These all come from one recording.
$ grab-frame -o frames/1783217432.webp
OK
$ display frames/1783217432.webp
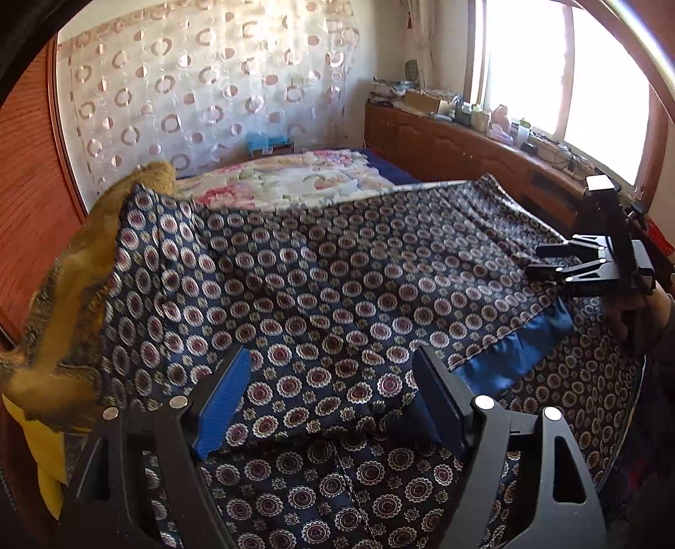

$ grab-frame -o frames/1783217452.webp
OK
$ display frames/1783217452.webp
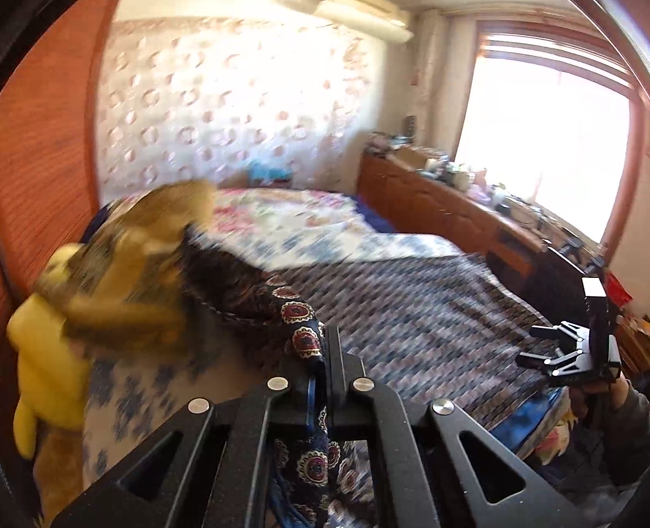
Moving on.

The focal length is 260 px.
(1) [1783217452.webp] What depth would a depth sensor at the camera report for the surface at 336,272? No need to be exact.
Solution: 15 in
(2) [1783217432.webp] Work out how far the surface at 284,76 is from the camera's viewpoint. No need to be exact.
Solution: 57 in
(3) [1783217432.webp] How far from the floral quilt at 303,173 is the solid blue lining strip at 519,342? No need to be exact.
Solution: 44 in
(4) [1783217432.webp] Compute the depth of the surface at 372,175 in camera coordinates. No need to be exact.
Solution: 44 in
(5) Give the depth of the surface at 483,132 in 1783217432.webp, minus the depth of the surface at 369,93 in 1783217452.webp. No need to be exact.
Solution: -26 in
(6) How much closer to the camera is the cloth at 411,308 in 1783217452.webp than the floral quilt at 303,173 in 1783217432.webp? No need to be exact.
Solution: 30 in
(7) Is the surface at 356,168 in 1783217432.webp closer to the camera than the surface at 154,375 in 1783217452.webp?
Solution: No
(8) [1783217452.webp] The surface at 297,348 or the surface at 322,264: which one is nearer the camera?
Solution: The surface at 297,348
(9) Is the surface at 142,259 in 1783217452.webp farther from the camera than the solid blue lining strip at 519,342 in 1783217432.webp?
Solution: Yes
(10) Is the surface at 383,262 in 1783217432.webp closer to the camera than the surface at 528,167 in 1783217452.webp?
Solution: Yes
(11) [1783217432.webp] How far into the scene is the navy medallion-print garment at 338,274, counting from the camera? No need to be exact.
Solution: 9 in
